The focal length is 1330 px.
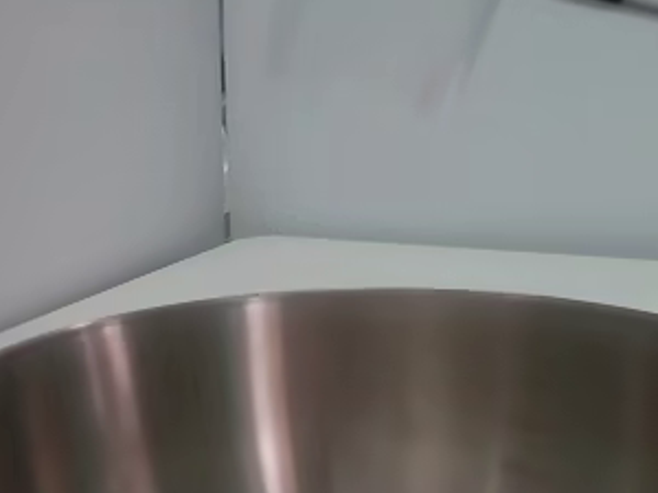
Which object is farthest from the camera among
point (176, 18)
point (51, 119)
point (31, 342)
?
point (176, 18)

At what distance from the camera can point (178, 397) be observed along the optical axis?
0.41 metres

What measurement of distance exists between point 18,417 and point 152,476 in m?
0.06

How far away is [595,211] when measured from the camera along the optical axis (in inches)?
35.11

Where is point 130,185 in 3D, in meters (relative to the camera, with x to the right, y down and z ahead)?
(-0.130, -0.041, 0.871)

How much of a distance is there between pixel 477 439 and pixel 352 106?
0.56m

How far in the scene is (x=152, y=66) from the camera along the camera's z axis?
2.919ft

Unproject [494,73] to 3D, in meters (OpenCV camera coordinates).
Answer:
(0.107, -0.113, 0.901)

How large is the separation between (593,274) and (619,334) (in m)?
0.45

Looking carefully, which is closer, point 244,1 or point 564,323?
point 564,323

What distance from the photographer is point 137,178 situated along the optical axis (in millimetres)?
880

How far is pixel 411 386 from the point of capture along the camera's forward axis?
424 mm

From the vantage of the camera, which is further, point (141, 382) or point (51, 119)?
point (51, 119)

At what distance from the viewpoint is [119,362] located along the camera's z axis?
39.9 cm

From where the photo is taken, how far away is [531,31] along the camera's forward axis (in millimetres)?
885

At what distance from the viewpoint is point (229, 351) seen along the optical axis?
420mm

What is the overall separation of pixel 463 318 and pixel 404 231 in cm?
53.0

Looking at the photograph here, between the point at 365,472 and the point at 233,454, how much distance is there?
4.2 centimetres

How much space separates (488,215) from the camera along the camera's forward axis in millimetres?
924

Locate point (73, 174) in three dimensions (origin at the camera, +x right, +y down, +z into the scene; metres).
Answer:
(-0.156, -0.045, 0.810)

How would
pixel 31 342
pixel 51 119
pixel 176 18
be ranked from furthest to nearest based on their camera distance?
pixel 176 18 > pixel 51 119 > pixel 31 342

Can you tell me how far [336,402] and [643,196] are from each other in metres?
0.50
